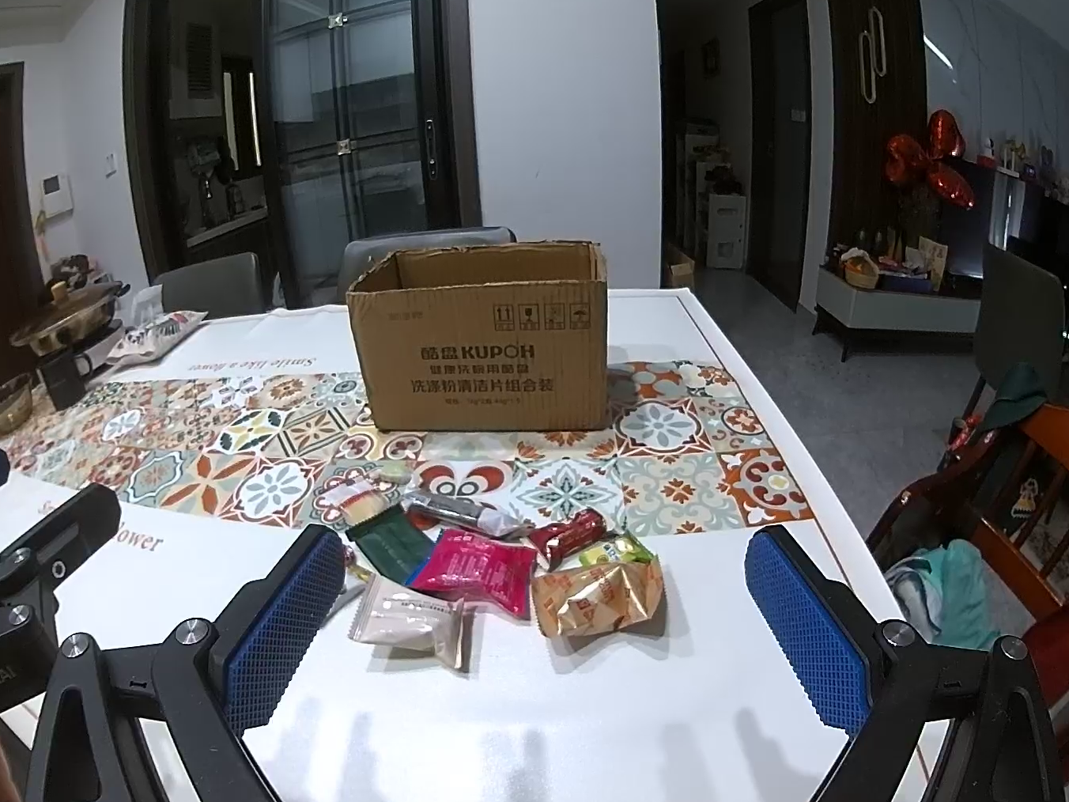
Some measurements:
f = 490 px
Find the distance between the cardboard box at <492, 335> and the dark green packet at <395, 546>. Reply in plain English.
19.3 cm or so.
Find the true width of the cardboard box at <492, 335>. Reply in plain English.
Roughly 22.8 cm.
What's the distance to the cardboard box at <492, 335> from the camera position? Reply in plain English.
41.7 cm or so.
